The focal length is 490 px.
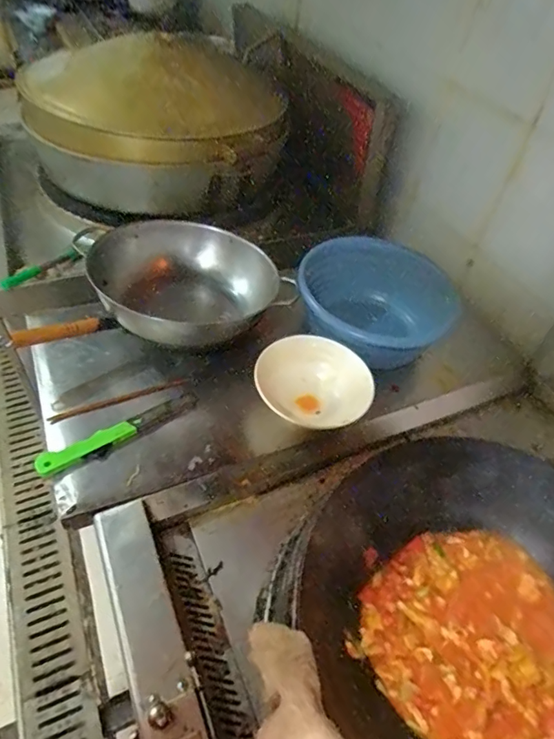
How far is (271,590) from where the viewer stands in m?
0.740

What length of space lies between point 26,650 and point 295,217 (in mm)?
1426

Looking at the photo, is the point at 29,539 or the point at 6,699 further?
the point at 29,539

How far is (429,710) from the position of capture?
575mm

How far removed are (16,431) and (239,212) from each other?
1095mm

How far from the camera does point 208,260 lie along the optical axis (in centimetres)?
106.9

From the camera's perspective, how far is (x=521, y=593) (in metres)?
0.666

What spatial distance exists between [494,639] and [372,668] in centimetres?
16.8

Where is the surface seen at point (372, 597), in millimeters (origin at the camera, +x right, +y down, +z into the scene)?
(128, 304, 650)

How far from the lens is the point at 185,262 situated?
107.2 cm

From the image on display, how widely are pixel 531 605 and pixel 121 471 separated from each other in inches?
24.88

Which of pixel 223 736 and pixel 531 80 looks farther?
pixel 531 80

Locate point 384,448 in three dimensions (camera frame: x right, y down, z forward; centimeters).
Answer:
(19.1, 14.1, 86.7)

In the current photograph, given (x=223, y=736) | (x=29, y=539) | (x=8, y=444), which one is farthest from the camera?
(x=8, y=444)

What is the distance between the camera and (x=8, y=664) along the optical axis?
1.277 metres

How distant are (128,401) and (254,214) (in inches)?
31.75

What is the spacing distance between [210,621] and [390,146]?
128.7 centimetres

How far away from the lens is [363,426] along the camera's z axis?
903mm

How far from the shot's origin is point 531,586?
672 mm

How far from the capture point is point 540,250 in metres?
1.208

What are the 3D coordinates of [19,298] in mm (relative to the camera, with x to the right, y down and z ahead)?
(-599, -164, 1133)

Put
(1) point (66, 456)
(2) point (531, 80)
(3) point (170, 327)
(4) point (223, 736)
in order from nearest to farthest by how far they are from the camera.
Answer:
(4) point (223, 736) → (1) point (66, 456) → (3) point (170, 327) → (2) point (531, 80)

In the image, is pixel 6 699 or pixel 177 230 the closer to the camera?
pixel 177 230
